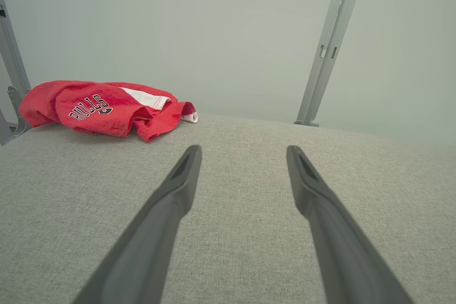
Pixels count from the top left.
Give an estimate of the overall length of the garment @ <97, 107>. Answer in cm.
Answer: 26.5 centimetres
